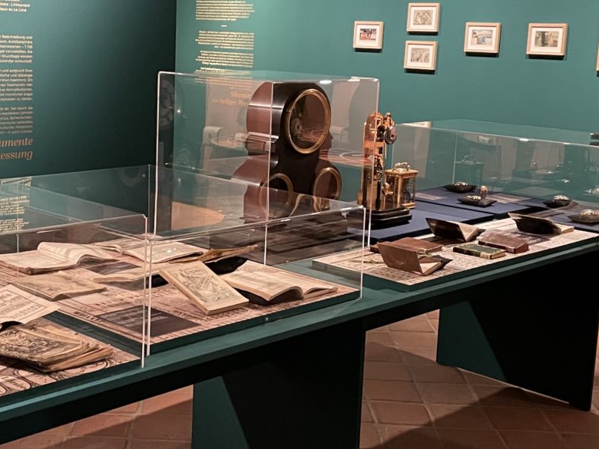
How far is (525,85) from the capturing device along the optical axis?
6923 millimetres

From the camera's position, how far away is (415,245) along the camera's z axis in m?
3.73

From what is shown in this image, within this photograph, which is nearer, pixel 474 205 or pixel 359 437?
pixel 359 437

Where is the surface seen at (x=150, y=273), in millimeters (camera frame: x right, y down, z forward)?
(-359, 119, 2328)

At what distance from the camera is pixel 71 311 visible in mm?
2482

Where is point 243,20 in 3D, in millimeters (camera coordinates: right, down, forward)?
(-499, -1804, 8606)

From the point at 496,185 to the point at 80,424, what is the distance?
2.27 m

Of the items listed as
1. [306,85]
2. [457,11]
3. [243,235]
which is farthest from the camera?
[457,11]

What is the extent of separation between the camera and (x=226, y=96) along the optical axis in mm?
4475

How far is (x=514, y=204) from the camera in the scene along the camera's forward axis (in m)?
4.68

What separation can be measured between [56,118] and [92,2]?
912 mm

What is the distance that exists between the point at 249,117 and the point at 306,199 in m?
0.98

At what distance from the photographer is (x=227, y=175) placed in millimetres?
4401

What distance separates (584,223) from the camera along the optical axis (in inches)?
176

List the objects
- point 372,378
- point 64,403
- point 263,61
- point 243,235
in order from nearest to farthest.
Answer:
point 64,403 < point 243,235 < point 372,378 < point 263,61

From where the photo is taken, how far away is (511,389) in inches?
196

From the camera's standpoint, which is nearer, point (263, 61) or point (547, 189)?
point (547, 189)

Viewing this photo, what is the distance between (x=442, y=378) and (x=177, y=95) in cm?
196

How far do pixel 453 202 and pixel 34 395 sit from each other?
9.73 ft

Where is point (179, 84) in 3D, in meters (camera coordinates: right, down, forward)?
(-0.59, -0.69, 4.75)

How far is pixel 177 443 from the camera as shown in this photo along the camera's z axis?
4.02m

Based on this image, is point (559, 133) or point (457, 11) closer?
point (559, 133)

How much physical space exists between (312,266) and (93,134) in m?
4.48
